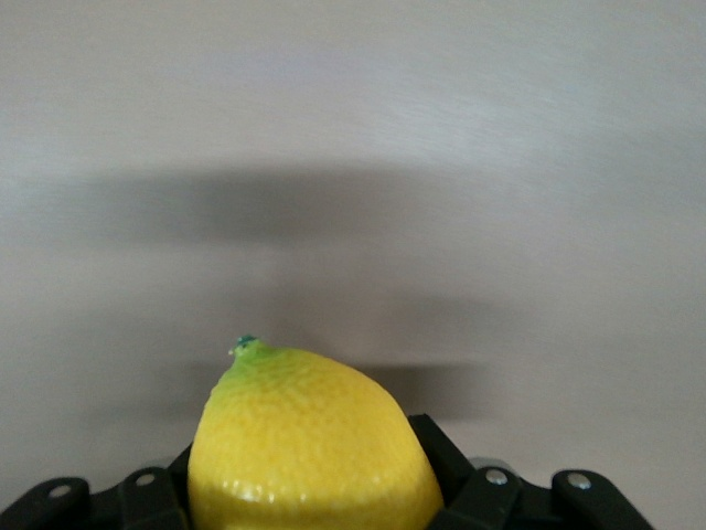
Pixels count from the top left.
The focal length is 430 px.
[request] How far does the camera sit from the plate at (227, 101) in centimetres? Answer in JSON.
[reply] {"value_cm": null}
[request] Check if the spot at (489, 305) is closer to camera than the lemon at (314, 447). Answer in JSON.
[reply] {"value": false}
